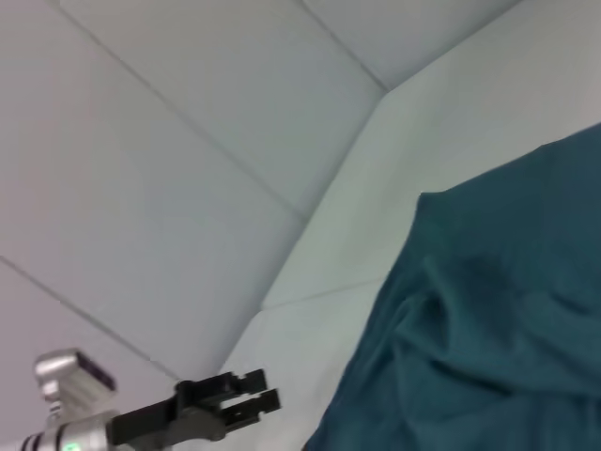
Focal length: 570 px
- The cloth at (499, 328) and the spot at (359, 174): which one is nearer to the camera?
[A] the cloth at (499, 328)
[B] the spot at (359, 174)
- A
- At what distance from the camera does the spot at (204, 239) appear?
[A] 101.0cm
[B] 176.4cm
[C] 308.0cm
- A
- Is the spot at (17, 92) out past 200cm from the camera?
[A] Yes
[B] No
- B
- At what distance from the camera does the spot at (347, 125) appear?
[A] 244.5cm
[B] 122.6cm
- B
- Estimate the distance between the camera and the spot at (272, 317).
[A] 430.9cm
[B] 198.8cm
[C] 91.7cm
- C
